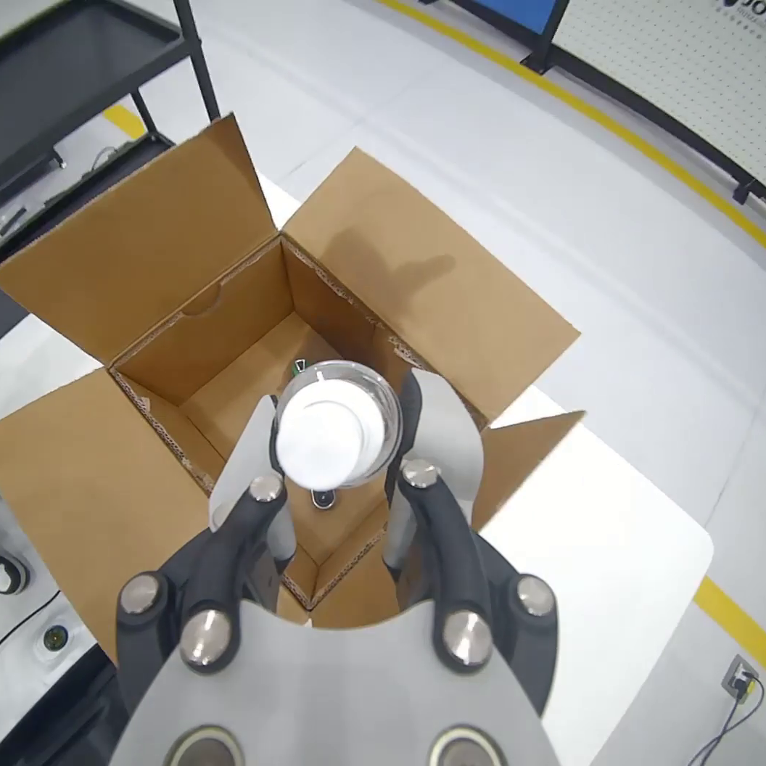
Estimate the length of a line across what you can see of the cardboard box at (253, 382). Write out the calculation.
True span ~ 45.8 cm
Opposite edges: (24, 528), (475, 243)
Apparent span = sqrt((475 - 24)**2 + (528 - 243)**2) = 534 px
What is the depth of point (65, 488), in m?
0.287
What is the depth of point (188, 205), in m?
0.302
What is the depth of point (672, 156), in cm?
147.6
